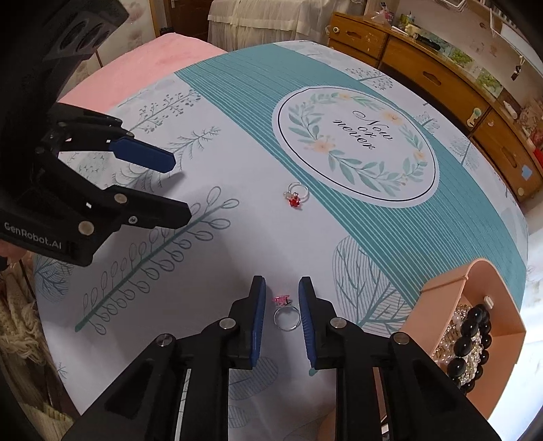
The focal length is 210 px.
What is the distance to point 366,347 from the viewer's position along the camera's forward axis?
0.206ft

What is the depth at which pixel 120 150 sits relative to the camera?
0.371 ft

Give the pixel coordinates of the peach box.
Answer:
[475,267]

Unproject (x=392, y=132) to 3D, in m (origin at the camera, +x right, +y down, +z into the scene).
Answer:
(0.136, -0.122, 0.204)

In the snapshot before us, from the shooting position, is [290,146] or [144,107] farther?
[144,107]

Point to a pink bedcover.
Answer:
(146,71)

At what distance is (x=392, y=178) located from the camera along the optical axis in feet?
0.570

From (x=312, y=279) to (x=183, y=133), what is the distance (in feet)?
0.630

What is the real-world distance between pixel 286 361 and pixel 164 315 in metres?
0.087

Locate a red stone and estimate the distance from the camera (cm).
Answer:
(296,196), 15.6 cm

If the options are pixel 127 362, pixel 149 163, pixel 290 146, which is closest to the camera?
pixel 127 362

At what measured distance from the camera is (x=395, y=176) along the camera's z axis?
0.175 metres

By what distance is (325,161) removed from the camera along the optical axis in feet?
0.574

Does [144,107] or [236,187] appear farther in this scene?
[144,107]

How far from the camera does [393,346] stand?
6.2cm

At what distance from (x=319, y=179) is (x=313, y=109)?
107 millimetres

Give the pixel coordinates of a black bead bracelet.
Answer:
[471, 343]

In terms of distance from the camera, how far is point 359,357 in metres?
0.058

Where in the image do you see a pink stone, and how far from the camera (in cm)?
(286, 313), 12.5 cm

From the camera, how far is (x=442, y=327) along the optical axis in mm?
78

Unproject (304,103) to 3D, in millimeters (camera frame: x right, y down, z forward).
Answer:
(30, -156, 213)

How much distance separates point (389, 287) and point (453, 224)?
0.115m
